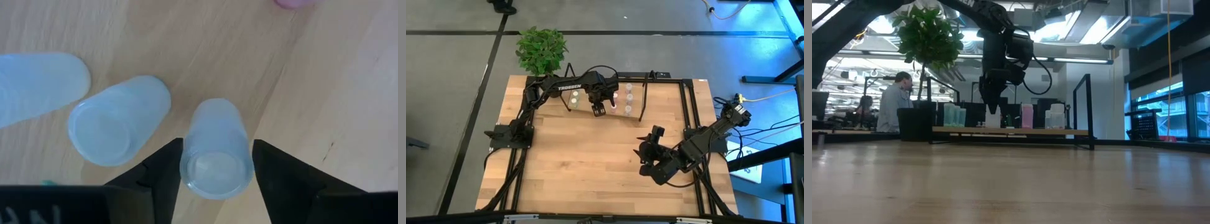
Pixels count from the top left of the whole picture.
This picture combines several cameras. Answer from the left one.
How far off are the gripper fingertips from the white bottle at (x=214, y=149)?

Distance is 0.031m.

